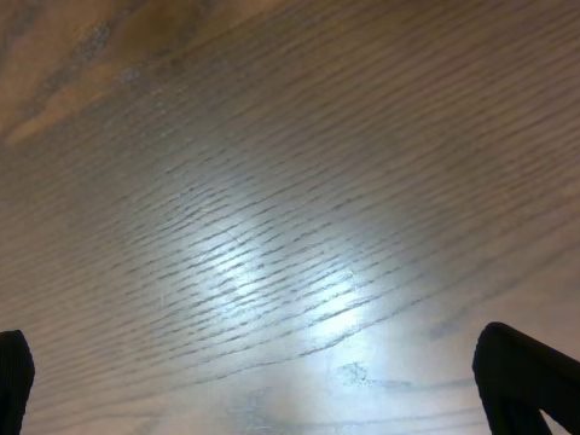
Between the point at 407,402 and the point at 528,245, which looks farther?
the point at 407,402

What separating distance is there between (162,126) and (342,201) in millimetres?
87

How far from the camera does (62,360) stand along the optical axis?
22.5 centimetres

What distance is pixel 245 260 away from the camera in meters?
0.20

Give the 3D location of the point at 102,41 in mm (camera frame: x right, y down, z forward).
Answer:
(-76, -71, 153)

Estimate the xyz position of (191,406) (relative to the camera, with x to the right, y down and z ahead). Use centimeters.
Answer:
(-6.1, 11.8, 23.9)

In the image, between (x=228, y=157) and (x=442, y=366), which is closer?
(x=228, y=157)

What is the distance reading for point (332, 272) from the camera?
0.20 metres

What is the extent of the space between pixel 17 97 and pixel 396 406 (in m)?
0.26

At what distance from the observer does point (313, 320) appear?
21.0 centimetres

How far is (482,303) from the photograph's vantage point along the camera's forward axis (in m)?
0.20

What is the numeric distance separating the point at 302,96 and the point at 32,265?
0.538 feet

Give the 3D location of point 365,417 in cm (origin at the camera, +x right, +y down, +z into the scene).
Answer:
(4.5, 12.1, 24.1)

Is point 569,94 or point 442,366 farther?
point 442,366

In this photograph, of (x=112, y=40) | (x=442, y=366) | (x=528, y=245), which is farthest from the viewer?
(x=442, y=366)

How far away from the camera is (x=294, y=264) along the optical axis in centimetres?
19.6

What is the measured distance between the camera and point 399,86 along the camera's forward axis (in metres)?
0.16

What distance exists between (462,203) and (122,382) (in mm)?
215

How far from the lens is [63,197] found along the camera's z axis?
0.18m

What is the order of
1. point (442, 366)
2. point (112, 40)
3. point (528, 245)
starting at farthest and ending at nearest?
1. point (442, 366)
2. point (528, 245)
3. point (112, 40)

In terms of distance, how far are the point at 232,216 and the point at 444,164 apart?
3.82 inches

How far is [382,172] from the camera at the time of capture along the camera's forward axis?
176mm

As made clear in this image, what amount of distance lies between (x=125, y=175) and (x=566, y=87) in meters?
0.19
